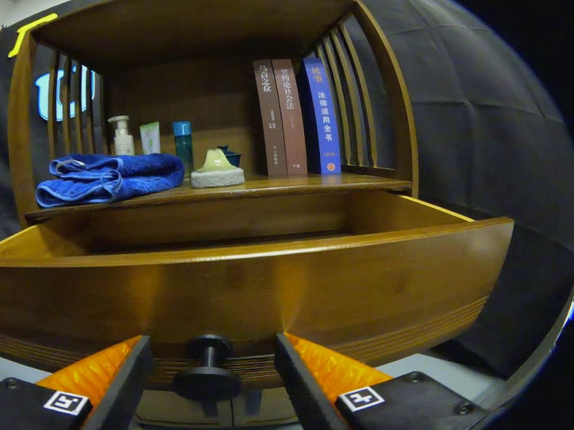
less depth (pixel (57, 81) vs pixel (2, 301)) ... pixel (2, 301)
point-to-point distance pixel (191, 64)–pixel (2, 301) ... 26.7 in
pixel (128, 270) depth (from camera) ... 4.2 in
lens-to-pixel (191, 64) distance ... 20.7 in
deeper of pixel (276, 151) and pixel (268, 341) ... pixel (276, 151)
